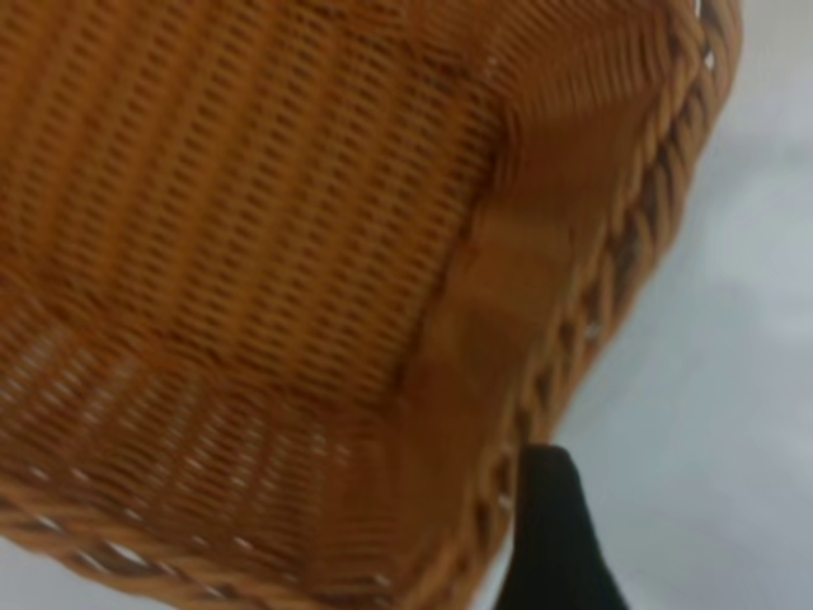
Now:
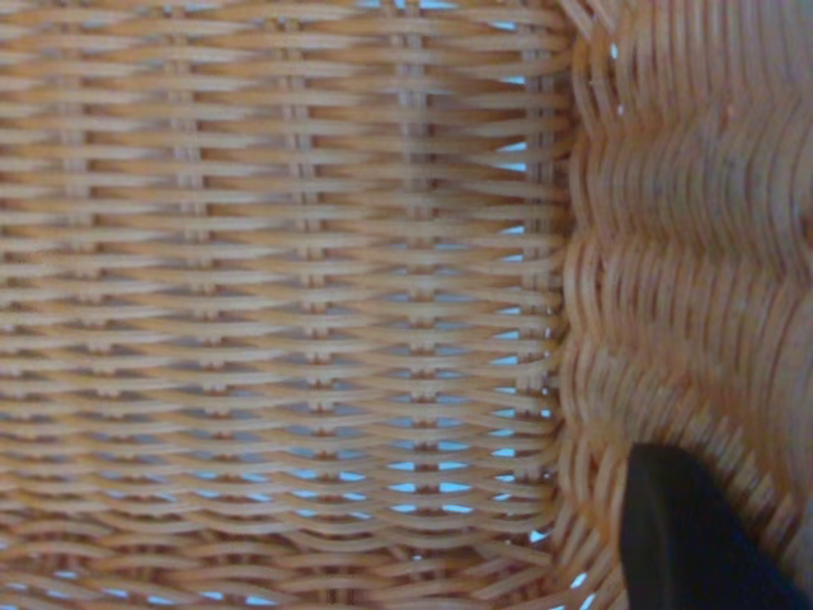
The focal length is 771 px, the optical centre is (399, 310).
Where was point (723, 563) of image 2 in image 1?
on the gripper
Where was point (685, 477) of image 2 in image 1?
on the gripper
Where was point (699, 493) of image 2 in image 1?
on the gripper
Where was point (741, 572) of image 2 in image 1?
on the gripper
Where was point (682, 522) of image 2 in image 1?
on the gripper
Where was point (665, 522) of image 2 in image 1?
on the gripper
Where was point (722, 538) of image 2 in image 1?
on the gripper
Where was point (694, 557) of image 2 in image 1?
on the gripper
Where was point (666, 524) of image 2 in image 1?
on the gripper
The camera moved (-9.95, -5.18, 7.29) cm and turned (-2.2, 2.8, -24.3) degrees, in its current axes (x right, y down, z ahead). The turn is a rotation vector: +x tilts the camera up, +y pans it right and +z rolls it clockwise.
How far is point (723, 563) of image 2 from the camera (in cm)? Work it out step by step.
In image 1: it moves with the camera, so can't triangulate
Depth by eye ≈ 9.1 cm
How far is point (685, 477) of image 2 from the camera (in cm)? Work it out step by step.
In image 1: it moves with the camera, so can't triangulate
Depth by eye ≈ 11.1 cm
